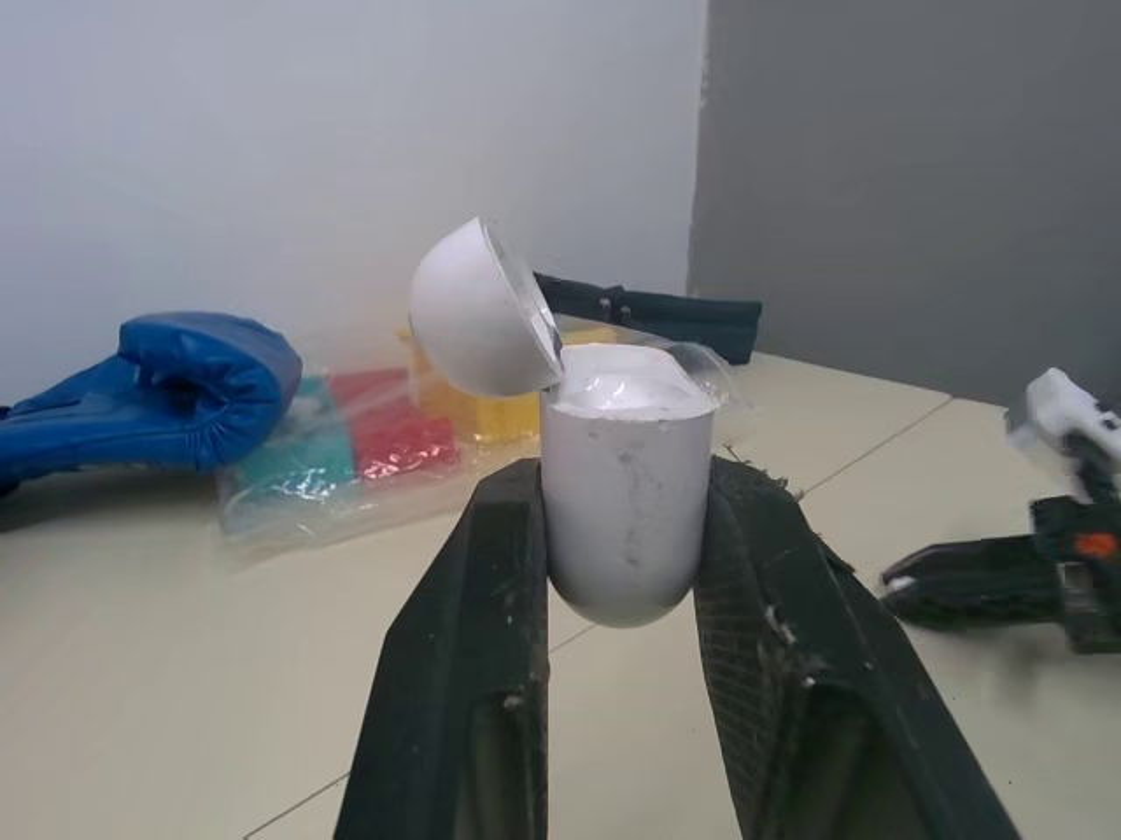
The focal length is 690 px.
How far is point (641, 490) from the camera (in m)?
0.076
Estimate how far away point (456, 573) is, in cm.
6.9
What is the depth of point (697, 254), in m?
0.923
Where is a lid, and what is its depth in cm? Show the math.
Pixel: (484, 328)
Edges: (436, 244), (528, 391)
Size in pixels = sqrt((528 - 436)**2 + (391 - 244)**2) = 173 px
Actual size ~ 2.0 cm
Depth = focal length * actual size / size in pixels = 690 * 2.0 / 173 = 8.0 cm
